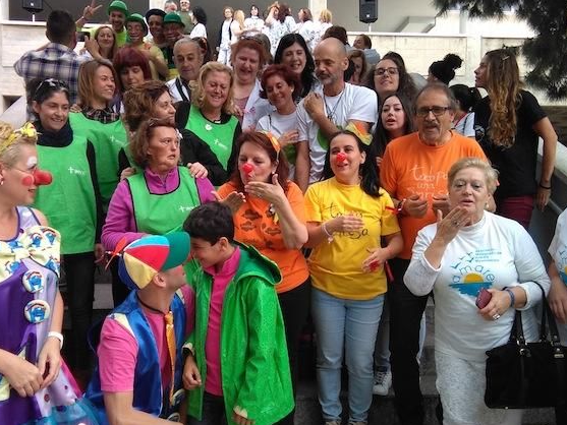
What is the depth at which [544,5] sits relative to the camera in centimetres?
557

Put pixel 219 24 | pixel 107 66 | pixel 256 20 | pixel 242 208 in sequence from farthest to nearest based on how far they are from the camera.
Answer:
1. pixel 219 24
2. pixel 256 20
3. pixel 107 66
4. pixel 242 208

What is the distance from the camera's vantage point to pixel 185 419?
281cm

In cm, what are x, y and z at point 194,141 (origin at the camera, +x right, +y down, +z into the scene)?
(-57, -46, 387)

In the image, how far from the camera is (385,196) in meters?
3.47

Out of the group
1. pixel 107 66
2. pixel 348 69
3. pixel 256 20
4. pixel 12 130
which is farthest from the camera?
pixel 256 20

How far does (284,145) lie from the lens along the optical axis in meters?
4.05

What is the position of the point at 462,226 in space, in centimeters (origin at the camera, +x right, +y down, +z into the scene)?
(85, 7, 280)

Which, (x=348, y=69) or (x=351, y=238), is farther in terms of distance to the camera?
(x=348, y=69)

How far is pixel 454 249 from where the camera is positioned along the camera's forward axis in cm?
294

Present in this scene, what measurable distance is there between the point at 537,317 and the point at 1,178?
2.69m

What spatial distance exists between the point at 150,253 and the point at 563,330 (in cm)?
206

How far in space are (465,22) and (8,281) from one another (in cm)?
1734

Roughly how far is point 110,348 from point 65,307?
2.10 metres

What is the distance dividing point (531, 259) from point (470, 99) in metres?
2.34

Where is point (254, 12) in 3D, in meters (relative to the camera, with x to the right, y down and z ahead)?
(-0.71, -4.99, 14.99)

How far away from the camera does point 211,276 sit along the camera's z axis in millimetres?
2795

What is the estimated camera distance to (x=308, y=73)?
467 cm

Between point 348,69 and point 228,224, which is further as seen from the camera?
point 348,69

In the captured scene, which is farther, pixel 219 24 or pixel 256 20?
pixel 219 24

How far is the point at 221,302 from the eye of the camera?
2767 mm

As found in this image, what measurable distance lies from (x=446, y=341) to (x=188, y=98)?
9.85 feet

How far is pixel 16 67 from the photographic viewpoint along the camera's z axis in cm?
500
